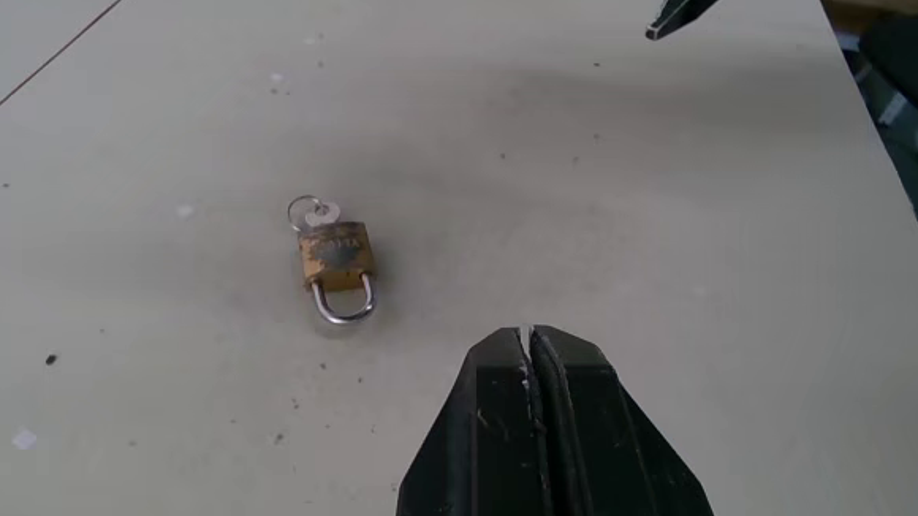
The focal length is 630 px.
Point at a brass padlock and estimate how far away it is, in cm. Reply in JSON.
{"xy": [334, 249], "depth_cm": 20.5}
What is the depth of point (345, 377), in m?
0.19
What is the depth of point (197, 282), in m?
0.20
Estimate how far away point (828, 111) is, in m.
0.30
